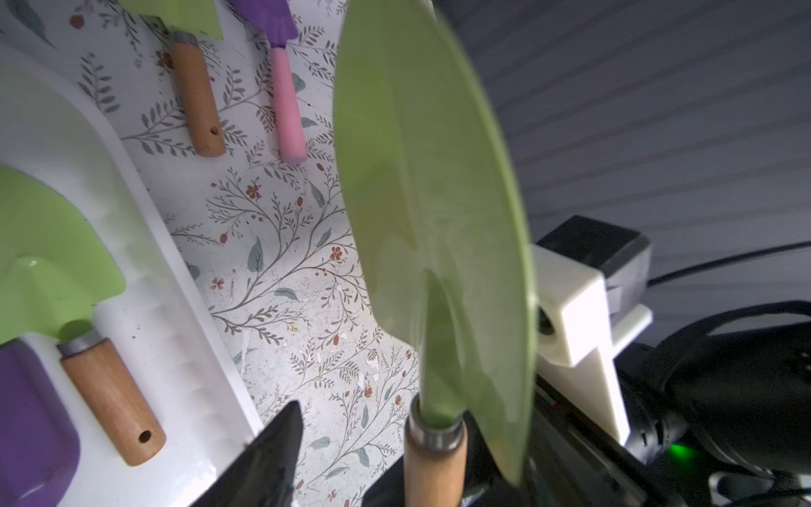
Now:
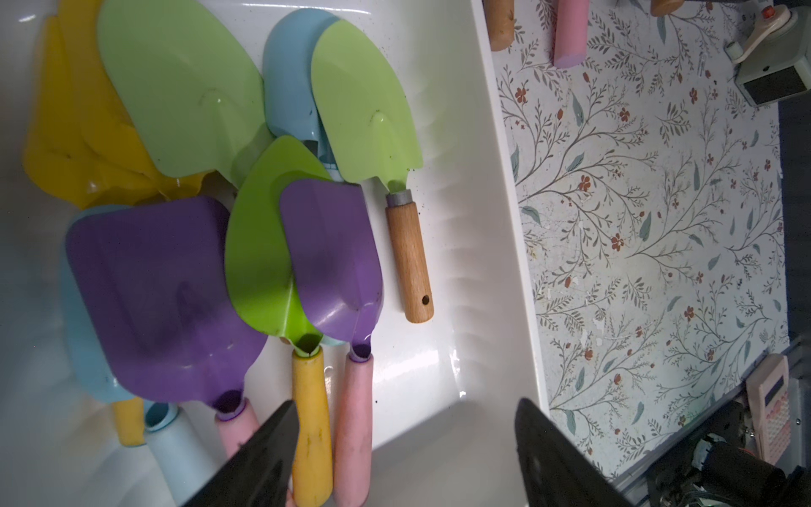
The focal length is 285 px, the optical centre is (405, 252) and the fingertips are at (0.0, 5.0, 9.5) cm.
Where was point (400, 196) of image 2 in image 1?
[77, 342]
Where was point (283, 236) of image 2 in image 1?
out of view
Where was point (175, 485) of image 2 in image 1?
out of view
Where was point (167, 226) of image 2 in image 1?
out of view
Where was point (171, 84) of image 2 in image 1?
out of view
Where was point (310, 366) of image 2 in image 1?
out of view
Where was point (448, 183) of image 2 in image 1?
[161, 300]
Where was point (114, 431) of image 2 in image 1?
out of view
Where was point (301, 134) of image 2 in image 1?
out of view
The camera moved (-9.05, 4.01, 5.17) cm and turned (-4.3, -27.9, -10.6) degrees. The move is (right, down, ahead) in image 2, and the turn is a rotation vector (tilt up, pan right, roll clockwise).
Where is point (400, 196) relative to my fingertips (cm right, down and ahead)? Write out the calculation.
In image 1: (77, 342)
Lens distortion: small
Corrected for the turn = (77, 342) rotated by (4.3, 27.9, 10.6) degrees = (291, 263)
Shift in x = 291 - 400 = -109 px
Pixels from centre = 291 - 405 = -114 px
Depth = (focal length * move right - pixels from centre * move ahead) / shift = (285 * (-9.05) - (-114) * 5.17) / (-109) = (-2579.25 - (-589.38)) / (-109) = -1989.87 / (-109) = 18.3 cm
Right of the camera ≈ -0.3 cm
Down from the camera ≈ -3.4 cm
Offset = (right, down, depth) - fingertips = (-0.3, -3.4, 18.3) - (0.0, 5.0, 9.5) = (-0.3, -8.4, 8.8) cm
Between the fingers? no
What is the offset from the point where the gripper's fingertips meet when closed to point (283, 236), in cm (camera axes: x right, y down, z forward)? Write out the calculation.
In image 1: out of view, so can't triangulate
Depth by eye ≈ 14.4 cm
Right of the camera = (x - centre x) * depth / focal length = (283 - 405) * 14.4 / 285 = -6.2 cm
Down from the camera = (y - centre y) * depth / focal length = (236 - 252) * 14.4 / 285 = -0.8 cm
Offset = (right, down, depth) - fingertips = (-6.2, -0.8, 14.4) - (0.0, 5.0, 9.5) = (-6.2, -5.8, 4.9) cm
Between the fingers? no
